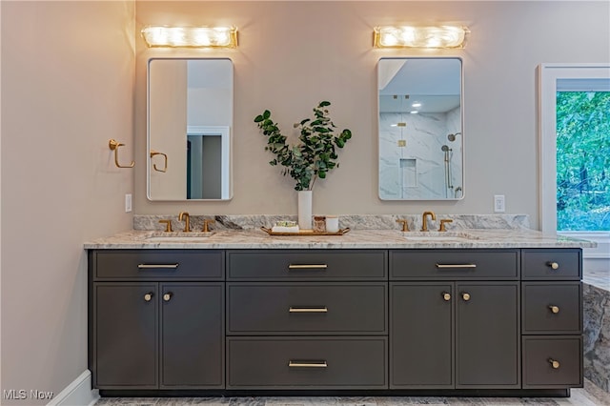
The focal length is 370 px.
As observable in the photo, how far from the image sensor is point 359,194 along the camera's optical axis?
98.0 inches

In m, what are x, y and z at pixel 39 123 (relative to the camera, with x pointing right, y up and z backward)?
(-1.09, 0.33, -1.54)

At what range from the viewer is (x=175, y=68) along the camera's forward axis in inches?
98.0

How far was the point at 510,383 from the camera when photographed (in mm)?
1892

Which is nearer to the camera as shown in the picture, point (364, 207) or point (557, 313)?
point (557, 313)

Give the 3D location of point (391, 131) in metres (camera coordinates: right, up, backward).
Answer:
(0.57, 0.47, -2.46)

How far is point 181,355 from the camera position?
74.7 inches

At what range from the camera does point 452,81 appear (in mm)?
2471

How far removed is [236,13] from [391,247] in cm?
183

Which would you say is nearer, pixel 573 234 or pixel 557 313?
pixel 557 313

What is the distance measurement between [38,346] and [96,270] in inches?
16.8

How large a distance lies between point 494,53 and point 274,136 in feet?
5.15

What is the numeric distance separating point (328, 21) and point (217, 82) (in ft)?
2.76

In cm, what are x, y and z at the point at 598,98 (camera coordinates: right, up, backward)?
(202, 72, -257)

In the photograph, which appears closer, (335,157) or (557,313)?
(557,313)

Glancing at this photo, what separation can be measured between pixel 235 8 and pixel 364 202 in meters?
1.55

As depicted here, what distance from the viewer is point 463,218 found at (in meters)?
2.47

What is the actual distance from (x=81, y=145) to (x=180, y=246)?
70 cm

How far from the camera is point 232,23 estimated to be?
8.18 ft

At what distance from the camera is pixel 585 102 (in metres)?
2.57

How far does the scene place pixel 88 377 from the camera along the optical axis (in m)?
1.88
